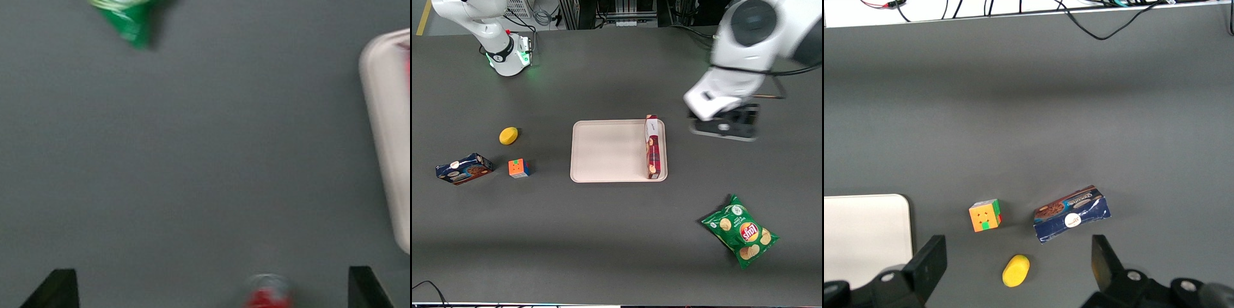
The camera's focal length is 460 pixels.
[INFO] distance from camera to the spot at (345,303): 57cm.
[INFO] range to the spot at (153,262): 62cm.
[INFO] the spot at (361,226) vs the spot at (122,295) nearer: The spot at (361,226).
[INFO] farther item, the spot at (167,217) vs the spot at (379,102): The spot at (167,217).
